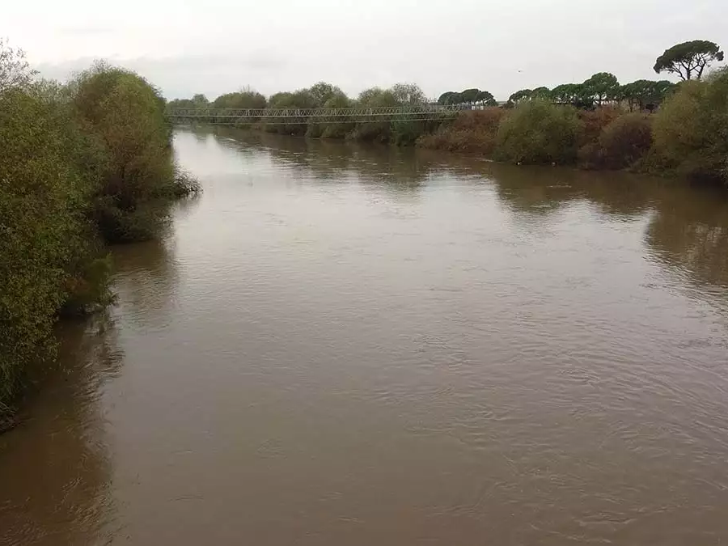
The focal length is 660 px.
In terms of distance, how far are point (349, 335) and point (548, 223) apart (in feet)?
54.7

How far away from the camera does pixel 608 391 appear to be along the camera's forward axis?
13127 mm

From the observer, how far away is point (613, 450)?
36.4ft

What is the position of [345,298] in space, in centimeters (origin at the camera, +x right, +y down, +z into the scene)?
(-51, 73, 1869)

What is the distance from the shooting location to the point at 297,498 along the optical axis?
9.88 m

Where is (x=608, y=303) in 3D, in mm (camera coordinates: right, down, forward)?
(6741, 847, 18289)

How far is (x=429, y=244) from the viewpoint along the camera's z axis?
25559mm

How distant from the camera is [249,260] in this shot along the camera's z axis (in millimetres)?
23020

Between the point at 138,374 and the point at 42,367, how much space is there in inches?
77.6

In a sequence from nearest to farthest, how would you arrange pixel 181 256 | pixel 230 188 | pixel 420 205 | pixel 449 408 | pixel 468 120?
pixel 449 408 → pixel 181 256 → pixel 420 205 → pixel 230 188 → pixel 468 120

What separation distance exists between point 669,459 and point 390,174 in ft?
135

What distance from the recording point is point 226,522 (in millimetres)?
9370

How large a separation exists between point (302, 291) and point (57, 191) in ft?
25.7

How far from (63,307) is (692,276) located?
1859cm

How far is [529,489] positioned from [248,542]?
4210 millimetres

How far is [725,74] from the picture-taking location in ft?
130

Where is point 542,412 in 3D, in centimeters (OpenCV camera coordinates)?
(331, 258, 1231)

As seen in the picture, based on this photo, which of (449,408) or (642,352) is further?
(642,352)

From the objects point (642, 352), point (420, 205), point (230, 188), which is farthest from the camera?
point (230, 188)

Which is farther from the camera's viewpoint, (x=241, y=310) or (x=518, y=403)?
(x=241, y=310)

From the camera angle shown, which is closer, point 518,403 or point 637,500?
point 637,500

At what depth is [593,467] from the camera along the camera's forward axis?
10.6 meters

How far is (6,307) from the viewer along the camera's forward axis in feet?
36.7
